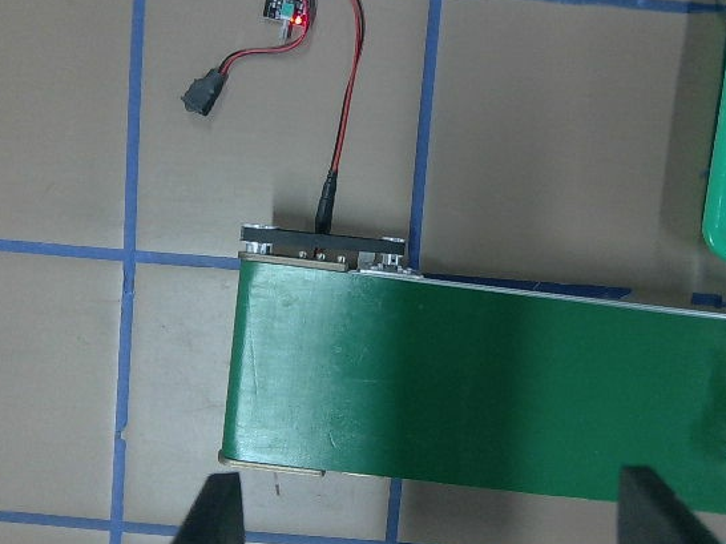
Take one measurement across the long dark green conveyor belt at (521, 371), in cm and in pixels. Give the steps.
Physical size ≈ 14.6 cm
Edge pixels: (509, 489), (530, 294)
Apparent size = √((530 − 509)² + (489 − 294)²) = 196 px
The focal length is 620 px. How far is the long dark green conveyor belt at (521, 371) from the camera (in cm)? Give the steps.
Distance = focal length × physical size / apparent size = 620 × 14.6 / 196 = 46.2 cm
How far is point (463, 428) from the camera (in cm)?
45.6
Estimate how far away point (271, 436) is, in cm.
45.5
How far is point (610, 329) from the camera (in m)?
0.451
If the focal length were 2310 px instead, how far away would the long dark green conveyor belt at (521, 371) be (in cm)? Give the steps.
Distance = focal length × physical size / apparent size = 2310 × 14.6 / 196 = 172.1 cm
